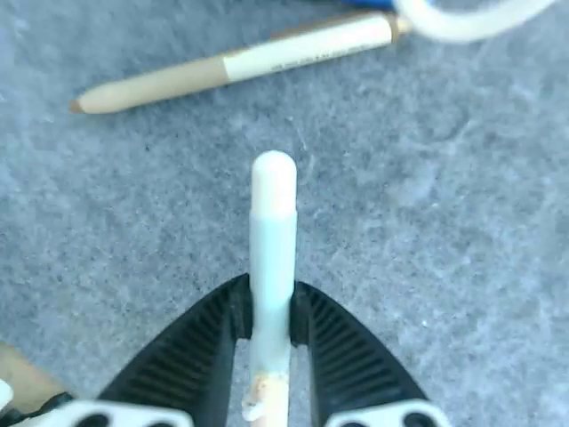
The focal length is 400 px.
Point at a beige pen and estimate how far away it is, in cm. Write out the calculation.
Pixel: (352, 33)
Endpoints: (68, 108), (401, 20)
Size in pixels = √((401 - 68)² + (108 - 20)²) = 344 px
Actual size ≈ 14.0 cm
Depth = focal length · actual size / size in pixels = 400 · 14.0 / 344 = 16.3 cm
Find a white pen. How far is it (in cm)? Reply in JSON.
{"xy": [273, 175], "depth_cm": 10.7}
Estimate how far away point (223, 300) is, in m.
0.117
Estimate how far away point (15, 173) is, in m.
0.177
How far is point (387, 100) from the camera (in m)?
0.162
